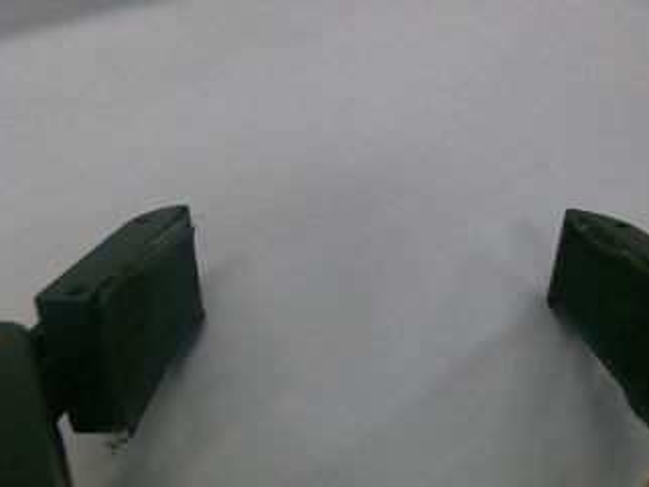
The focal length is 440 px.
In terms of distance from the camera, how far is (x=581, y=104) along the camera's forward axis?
141mm

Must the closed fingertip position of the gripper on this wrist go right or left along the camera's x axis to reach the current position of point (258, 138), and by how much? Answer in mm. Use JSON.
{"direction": "left", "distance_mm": 30}

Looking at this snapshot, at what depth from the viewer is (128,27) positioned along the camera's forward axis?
0.168 meters

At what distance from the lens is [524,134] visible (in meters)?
0.134

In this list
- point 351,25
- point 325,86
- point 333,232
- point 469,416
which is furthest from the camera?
point 351,25

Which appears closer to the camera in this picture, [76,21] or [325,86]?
[325,86]

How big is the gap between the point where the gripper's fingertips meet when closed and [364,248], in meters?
0.007

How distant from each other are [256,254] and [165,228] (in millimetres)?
33

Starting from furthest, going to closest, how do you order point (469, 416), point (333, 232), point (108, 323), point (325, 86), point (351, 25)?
point (351, 25) → point (325, 86) → point (333, 232) → point (469, 416) → point (108, 323)

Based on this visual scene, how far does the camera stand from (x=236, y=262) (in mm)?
111

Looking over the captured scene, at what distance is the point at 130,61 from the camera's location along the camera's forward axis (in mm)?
156

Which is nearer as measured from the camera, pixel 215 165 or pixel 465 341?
pixel 465 341

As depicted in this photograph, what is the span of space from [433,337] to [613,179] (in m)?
0.076

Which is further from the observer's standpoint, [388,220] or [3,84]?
[3,84]

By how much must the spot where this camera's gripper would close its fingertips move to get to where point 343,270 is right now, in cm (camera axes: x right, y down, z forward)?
(-0.5, 1.1, 0.1)

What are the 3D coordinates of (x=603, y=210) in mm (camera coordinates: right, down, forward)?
(77, -9, 118)

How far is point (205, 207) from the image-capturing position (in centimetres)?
12.0

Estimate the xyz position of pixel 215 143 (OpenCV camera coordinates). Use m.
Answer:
(-0.032, -0.030, 0.134)

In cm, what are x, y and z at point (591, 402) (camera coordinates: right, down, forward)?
(5.7, 3.4, 9.0)

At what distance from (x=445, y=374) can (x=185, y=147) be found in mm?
96

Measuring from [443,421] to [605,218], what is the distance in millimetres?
51

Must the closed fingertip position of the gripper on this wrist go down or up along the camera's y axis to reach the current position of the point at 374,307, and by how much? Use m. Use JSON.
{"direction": "down", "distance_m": 0.020}

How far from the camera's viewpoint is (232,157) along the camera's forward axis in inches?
5.14

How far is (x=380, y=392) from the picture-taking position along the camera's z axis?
0.092m

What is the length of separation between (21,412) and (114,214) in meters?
0.079

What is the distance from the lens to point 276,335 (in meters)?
0.100

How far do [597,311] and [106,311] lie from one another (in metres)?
0.080
